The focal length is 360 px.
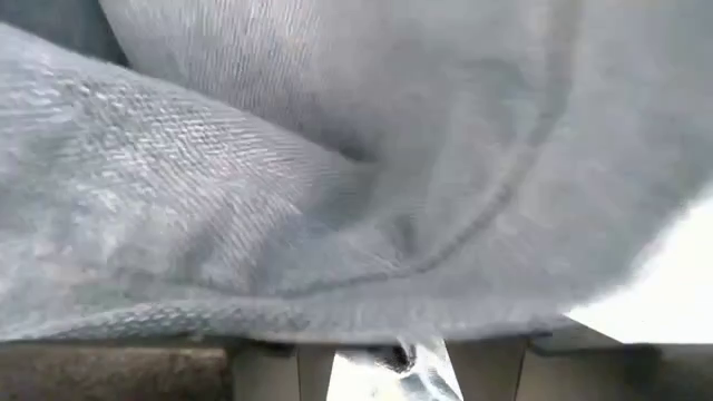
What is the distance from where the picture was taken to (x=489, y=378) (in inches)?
2.82

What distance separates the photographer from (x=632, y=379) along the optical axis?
40 millimetres

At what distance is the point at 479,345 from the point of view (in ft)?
0.245

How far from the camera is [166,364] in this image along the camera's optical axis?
0.111ft

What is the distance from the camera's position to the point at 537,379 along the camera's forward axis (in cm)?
5.6

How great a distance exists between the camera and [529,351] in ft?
0.190

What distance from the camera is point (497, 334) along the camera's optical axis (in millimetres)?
68

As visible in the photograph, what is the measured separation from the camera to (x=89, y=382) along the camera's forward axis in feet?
0.114

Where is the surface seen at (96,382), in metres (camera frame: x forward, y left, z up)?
(0.035, 0.026, -0.017)

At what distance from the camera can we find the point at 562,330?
2.39 inches
